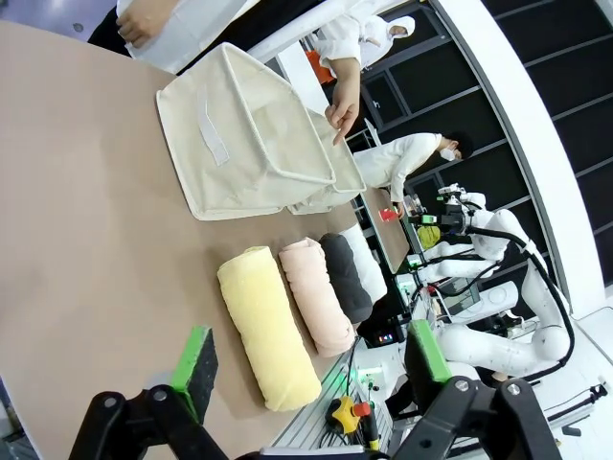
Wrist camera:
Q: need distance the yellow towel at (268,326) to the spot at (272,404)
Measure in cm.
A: 10.6 cm
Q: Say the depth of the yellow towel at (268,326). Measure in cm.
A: The yellow towel at (268,326) sits about 42.4 cm away.
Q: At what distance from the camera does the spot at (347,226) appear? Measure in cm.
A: The depth is 111.2 cm.
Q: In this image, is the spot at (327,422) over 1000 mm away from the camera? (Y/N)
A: N
